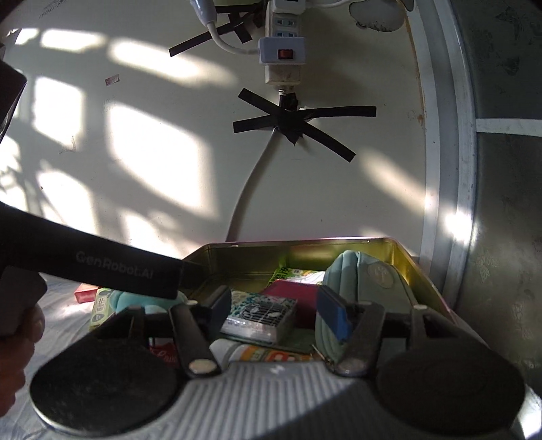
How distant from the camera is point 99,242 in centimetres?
7.4

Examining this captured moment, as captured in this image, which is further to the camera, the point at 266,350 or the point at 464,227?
the point at 464,227

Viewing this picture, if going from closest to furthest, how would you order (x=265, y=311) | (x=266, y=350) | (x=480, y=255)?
1. (x=266, y=350)
2. (x=265, y=311)
3. (x=480, y=255)

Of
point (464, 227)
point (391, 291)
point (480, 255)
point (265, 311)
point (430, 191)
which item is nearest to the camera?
point (265, 311)

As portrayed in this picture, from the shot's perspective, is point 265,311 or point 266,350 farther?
point 265,311

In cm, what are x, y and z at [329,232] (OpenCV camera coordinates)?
(9.0, -0.1, 42.8)

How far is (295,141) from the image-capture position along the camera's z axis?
0.372m

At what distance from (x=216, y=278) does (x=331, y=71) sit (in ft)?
1.299

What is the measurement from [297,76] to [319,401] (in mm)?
383

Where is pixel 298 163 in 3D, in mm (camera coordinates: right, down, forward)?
(33, -111, 389)

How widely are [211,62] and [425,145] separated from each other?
0.399 metres

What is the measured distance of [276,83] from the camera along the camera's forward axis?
1.072 ft

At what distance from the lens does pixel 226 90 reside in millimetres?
345

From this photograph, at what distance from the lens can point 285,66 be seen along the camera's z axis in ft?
1.000

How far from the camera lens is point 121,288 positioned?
0.272 feet

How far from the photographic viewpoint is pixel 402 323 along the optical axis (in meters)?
0.082

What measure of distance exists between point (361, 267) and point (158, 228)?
1.107 feet

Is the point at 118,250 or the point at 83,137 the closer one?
the point at 118,250

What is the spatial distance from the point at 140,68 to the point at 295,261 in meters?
0.431

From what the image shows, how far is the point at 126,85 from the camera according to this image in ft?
1.064

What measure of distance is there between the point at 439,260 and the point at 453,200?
116mm

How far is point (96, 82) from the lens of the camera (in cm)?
31.3

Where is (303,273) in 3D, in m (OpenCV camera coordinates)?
(0.037, 0.059, 0.361)
